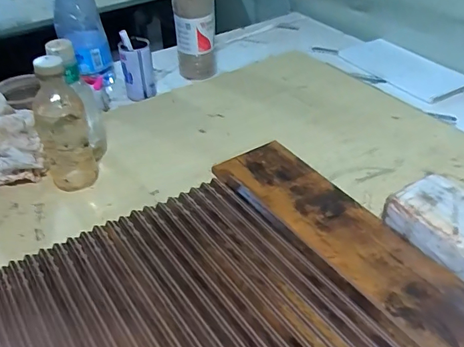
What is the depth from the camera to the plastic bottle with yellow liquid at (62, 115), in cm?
66.6
